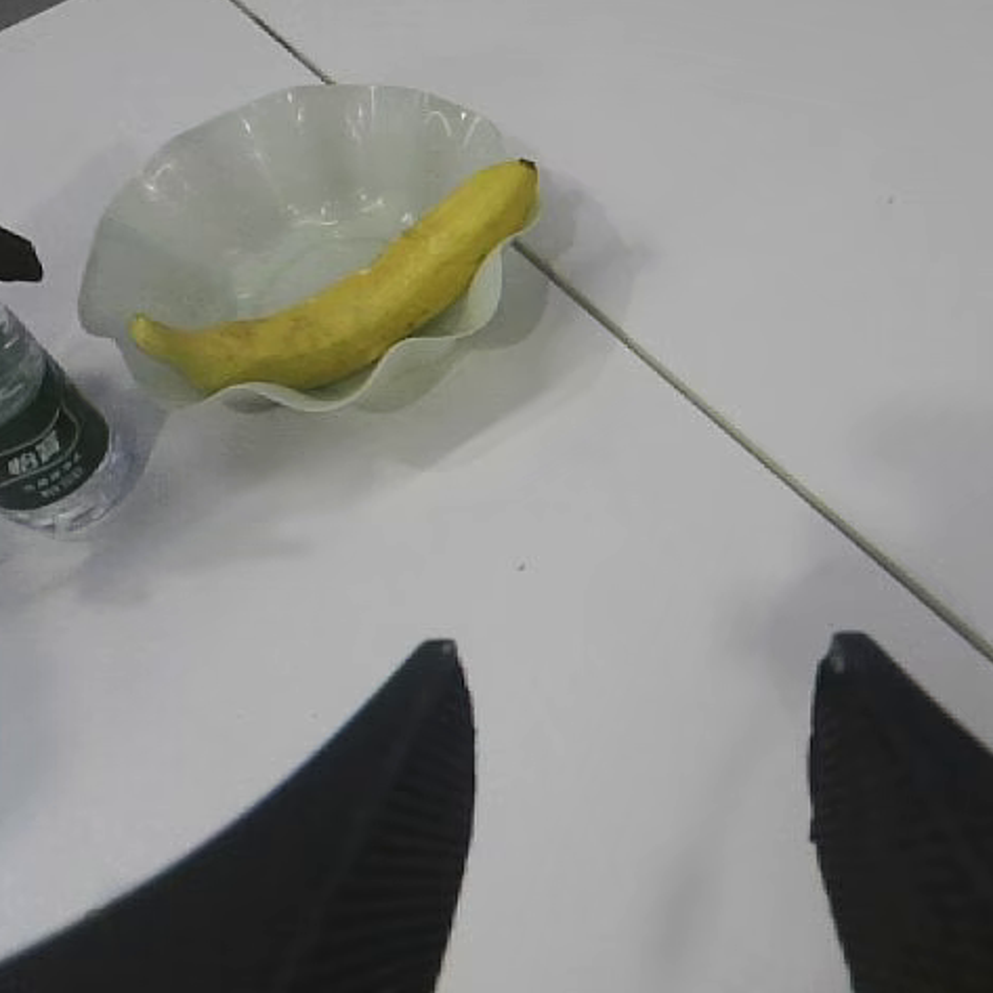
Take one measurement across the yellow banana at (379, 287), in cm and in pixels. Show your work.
True size ≈ 16.9 cm
Edge pixels: (180, 371), (521, 228)
Size in pixels = √((521 − 180)² + (371 − 228)²) = 370 px
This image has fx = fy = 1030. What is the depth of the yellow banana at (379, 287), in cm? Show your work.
Distance = focal length × true size / size in pixels = 1030 × 16.9 / 370 = 47.0 cm
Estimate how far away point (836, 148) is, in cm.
59.2
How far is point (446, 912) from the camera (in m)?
0.10
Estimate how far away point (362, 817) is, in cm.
8.0
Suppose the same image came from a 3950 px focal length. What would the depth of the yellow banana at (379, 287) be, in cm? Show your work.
Distance = focal length × true size / size in pixels = 3950 × 16.9 / 370 = 180.4 cm
